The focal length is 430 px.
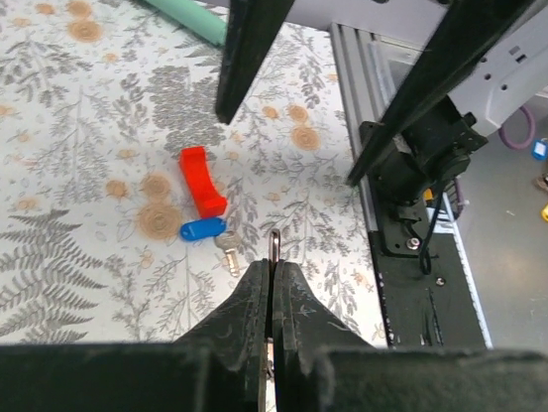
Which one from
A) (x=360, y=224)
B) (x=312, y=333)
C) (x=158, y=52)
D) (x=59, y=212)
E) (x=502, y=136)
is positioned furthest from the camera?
(x=502, y=136)

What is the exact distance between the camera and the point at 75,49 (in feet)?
1.69

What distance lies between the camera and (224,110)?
16.8 cm

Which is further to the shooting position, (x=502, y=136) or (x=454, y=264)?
(x=502, y=136)

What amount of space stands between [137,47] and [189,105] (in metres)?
0.11

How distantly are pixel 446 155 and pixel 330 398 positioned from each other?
432 millimetres

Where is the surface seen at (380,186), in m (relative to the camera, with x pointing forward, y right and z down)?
(0.525, 0.131, -0.024)

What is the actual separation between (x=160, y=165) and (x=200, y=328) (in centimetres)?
40.0

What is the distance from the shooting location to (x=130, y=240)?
0.41 metres

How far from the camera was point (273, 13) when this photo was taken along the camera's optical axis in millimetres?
162

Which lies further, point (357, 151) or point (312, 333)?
point (357, 151)

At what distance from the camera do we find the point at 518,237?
56.8 cm

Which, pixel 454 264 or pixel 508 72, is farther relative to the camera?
pixel 454 264

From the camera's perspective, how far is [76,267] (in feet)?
1.26

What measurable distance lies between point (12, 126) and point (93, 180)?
101 millimetres

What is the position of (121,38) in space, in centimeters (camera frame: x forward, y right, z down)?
(54.6, -19.3, -21.2)

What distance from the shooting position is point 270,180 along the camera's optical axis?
499mm

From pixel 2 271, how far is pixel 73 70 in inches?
9.86

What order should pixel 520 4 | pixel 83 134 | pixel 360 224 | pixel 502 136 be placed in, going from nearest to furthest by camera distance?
pixel 520 4
pixel 83 134
pixel 360 224
pixel 502 136

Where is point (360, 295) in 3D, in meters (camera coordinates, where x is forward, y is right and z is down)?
(0.455, 0.093, 0.096)

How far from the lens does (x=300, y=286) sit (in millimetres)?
114

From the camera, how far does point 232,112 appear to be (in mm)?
173

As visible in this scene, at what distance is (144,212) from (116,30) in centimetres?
26.9
